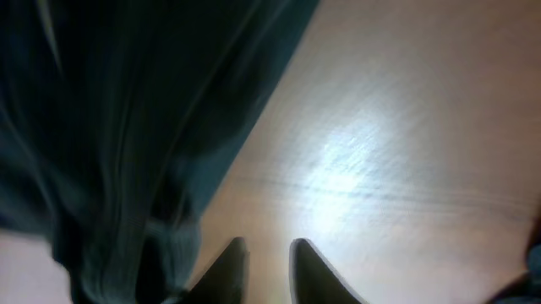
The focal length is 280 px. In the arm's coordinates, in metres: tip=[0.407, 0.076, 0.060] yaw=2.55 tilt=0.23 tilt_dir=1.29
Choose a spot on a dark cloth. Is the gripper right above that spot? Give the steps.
Dark cloth: pixel (136, 89)
Going straight down, the gripper lands at: (259, 140)
Gap right in the picture ≈ -0.057 m
Gap up in the picture ≈ 0.031 m
Picture right, in the arm's axes = (cos(yaw), sin(yaw)) = (cos(2.55), sin(2.55)) = (-0.830, 0.558)
Picture up, in the arm's axes = (-sin(yaw), cos(yaw)) = (-0.558, -0.830)
Move = gap right * picture right + gap up * picture up = -0.057 * (-0.830, 0.558) + 0.031 * (-0.558, -0.830) = (0.030, -0.058) m
Goal = tip + move = (0.407, 0.076) + (0.030, -0.058) = (0.437, 0.018) m
Distance to move = sqrt(0.030^2 + (-0.058)^2) = 0.065 m
Lined up (within 0.02 m)? 0.065 >= 0.02, so no
